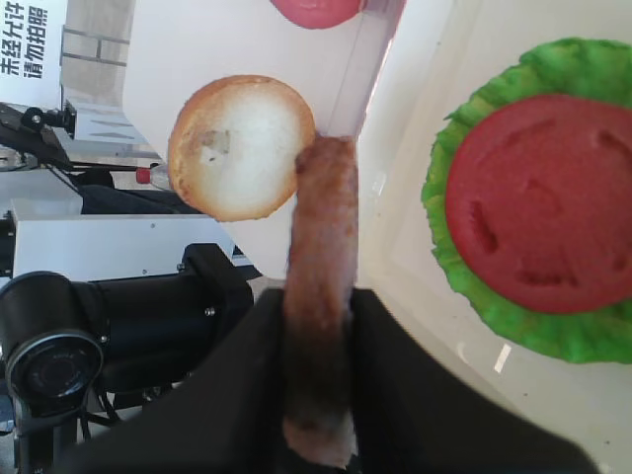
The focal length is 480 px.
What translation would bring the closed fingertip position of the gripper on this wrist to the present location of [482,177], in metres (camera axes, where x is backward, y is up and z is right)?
(-0.077, 0.043, 0.068)

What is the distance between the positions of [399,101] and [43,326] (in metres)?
0.300

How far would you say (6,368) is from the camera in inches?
13.63

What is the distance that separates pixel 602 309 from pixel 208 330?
1.078 ft

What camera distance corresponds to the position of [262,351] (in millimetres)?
87

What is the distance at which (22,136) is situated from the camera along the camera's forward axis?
3.436 feet

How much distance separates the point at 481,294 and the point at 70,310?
1.046 ft

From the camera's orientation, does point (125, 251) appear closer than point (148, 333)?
No

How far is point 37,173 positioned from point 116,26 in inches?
98.90

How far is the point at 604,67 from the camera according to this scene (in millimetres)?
173

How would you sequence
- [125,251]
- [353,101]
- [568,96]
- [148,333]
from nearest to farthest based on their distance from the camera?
[568,96], [353,101], [148,333], [125,251]

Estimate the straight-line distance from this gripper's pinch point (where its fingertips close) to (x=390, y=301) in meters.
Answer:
0.167

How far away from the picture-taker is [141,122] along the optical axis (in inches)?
23.52

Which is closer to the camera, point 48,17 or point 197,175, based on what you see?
point 197,175

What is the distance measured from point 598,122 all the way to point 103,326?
361 millimetres

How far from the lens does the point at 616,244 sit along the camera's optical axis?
0.164 meters

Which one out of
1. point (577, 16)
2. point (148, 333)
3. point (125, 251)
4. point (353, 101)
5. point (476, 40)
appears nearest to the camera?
point (577, 16)

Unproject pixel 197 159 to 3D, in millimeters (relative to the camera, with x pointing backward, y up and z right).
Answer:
(-277, 35, -69)

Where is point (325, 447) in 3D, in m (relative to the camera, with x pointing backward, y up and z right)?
(-0.102, -0.048, 0.001)

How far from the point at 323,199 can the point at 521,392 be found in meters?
0.169

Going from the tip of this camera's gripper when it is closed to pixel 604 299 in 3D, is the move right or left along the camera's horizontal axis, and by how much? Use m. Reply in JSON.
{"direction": "right", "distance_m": 0.099}

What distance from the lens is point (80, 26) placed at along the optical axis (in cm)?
297.3

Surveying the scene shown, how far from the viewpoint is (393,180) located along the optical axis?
0.913 ft

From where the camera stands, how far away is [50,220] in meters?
0.854

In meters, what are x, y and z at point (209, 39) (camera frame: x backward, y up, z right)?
(-0.455, 0.170, -0.102)

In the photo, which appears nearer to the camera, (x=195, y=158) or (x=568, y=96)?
(x=568, y=96)

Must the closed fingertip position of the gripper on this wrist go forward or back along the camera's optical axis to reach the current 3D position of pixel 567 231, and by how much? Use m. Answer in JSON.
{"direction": "forward", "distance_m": 0.053}
